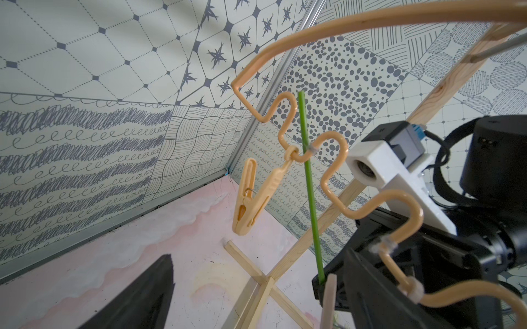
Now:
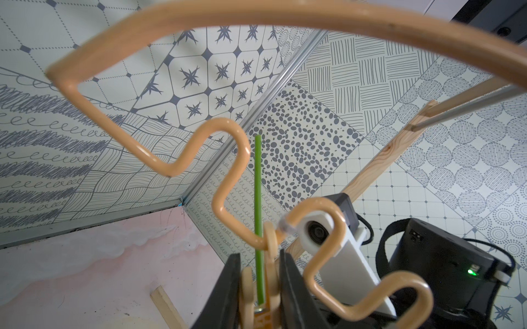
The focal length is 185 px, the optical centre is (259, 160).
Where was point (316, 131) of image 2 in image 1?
[351, 77]
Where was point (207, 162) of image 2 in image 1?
[243, 131]
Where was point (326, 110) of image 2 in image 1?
[360, 50]
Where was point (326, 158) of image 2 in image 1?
[364, 105]
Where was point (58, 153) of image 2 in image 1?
[134, 153]
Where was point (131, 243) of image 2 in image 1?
[199, 211]
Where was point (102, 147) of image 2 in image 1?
[161, 140]
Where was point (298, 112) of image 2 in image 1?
[327, 59]
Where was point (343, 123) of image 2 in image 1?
[382, 61]
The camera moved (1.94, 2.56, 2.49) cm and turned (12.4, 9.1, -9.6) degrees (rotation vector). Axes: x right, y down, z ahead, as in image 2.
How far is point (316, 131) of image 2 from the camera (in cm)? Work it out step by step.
In image 1: (351, 77)
Lens distortion: small
With the camera's turn undone = (351, 77) rotated by (-12.4, -9.1, 9.6) degrees = (320, 137)
Disparity in y = 137 - 131 = 6 px, too small to triangulate
Depth: about 63.7 cm
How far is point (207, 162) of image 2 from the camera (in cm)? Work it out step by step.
In image 1: (243, 131)
Lens distortion: small
With the camera's turn undone = (243, 131) rotated by (-12.4, -9.1, 9.6) degrees = (215, 166)
Disparity in x = 215 - 207 = 8 px, too small to triangulate
Depth: about 70.6 cm
